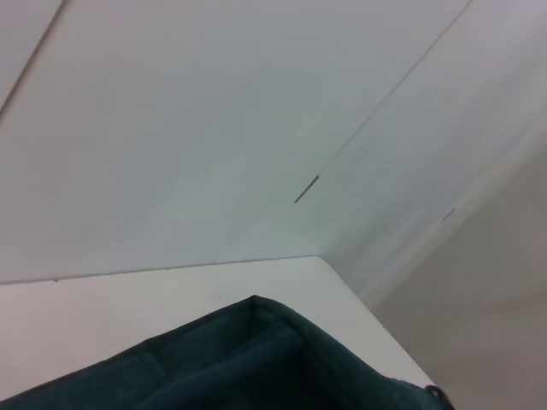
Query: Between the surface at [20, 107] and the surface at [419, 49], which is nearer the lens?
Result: the surface at [20, 107]
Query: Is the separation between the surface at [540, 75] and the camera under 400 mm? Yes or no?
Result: no
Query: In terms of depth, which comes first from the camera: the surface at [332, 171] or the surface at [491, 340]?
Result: the surface at [332, 171]
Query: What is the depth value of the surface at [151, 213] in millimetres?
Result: about 436 mm
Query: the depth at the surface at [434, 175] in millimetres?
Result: about 919 mm
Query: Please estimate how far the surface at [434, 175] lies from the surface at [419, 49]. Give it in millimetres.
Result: about 435 mm
